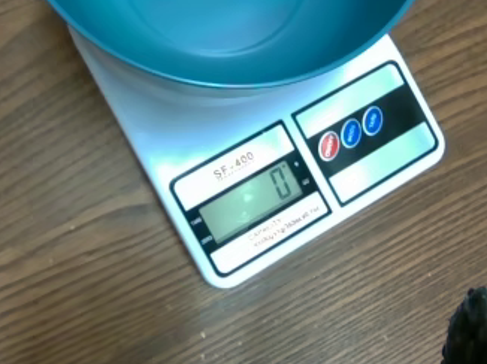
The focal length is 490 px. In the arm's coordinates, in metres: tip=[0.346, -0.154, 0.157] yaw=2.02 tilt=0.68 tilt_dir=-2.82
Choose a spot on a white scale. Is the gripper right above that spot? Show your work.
White scale: at (269, 163)
Going straight down, the gripper lands at: (191, 281)
Offset right in the picture ≈ 0.038 m
Offset up in the picture ≈ 0.060 m
Picture right, in the arm's axes = (cos(yaw), sin(yaw)) = (cos(2.02), sin(2.02)) = (-0.434, 0.901)
Picture up, in the arm's axes = (-sin(yaw), cos(yaw)) = (-0.901, -0.434)
Move = offset right × picture right + offset up × picture up = 0.038 × (-0.434, 0.901) + 0.060 × (-0.901, -0.434) = (-0.071, 0.008) m
New position = tip + move = (0.346, -0.154) + (-0.071, 0.008) = (0.275, -0.146) m
Length of the move = √((-0.071)² + 0.008²) = 0.071 m
Lined up (within 0.02 m)? 0.071 ≥ 0.02, so no
